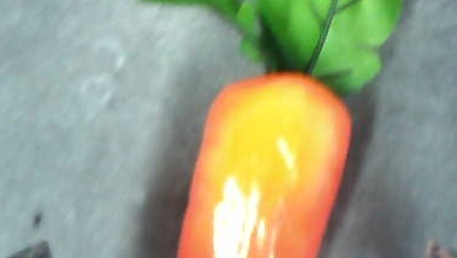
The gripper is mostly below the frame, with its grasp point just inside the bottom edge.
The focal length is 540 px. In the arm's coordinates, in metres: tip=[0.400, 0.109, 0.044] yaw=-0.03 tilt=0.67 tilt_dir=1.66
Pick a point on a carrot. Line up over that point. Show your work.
Carrot: at (257, 213)
Where the gripper would land: (242, 256)
Error right in the image ≈ 0.004 m
Error up in the image ≈ 0.009 m
Image right, in the arm's axes = (cos(yaw), sin(yaw)) = (cos(-0.03), sin(-0.03)) = (1.000, -0.030)
Image up, in the arm's axes = (-sin(yaw), cos(yaw)) = (0.030, 1.000)
Move = error right * image right + error up * image up = 0.004 * (1.000, -0.030) + 0.009 * (0.030, 1.000) = (0.004, 0.009) m
Target = tip + move = (0.400, 0.109) + (0.004, 0.009) = (0.404, 0.118) m
Length of the move = sqrt(0.004^2 + 0.009^2) = 0.010 m
Lined up before the move (within 0.02 m)? 0.010 < 0.02, so yes
